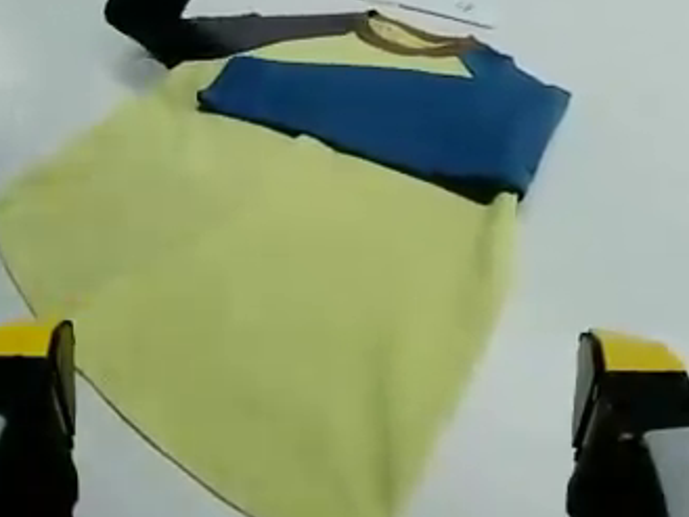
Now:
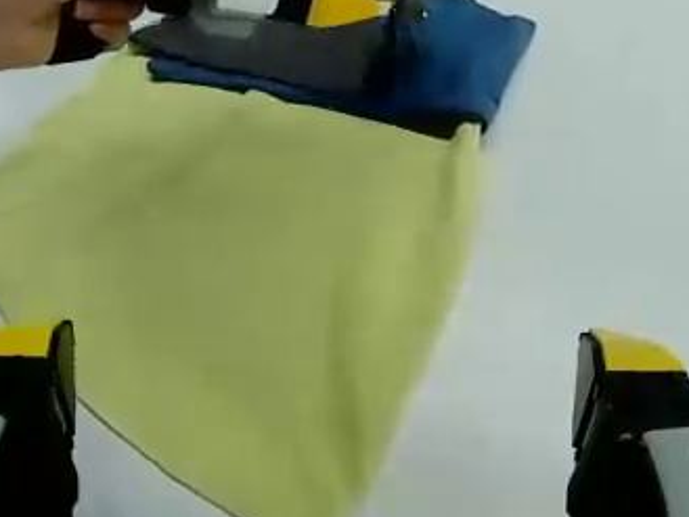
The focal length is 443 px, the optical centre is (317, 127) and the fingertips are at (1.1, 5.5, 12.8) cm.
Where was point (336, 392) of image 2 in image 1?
[370, 424]
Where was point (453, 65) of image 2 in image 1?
[495, 132]
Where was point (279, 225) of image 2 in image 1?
[327, 272]
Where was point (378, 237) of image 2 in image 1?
[418, 292]
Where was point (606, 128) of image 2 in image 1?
[627, 203]
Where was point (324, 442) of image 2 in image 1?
[359, 468]
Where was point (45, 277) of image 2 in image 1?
[80, 290]
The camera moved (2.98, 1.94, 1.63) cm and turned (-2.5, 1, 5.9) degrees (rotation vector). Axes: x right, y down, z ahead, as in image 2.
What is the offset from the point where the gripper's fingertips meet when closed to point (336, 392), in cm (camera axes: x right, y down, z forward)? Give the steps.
In image 1: (370, 424)
Lens distortion: too large to triangulate
Depth by eye ≈ 15.9 cm
Right of the camera ≈ 0.8 cm
Down from the camera ≈ 10.9 cm
Offset = (right, down, depth) - fingertips = (0.8, 10.9, 15.9) - (1.1, 5.5, 12.8) = (-0.3, 5.4, 3.1) cm
Would closing now pinch that exact spot? no
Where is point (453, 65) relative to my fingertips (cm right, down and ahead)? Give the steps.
In image 1: (495, 132)
Lens distortion: too large to triangulate
Depth by eye ≈ 29.5 cm
Right of the camera ≈ 9.4 cm
Down from the camera ≈ -4.3 cm
Offset = (right, down, depth) - fingertips = (9.4, -4.3, 29.5) - (1.1, 5.5, 12.8) = (8.3, -9.8, 16.7) cm
Would closing now pinch that exact spot? no
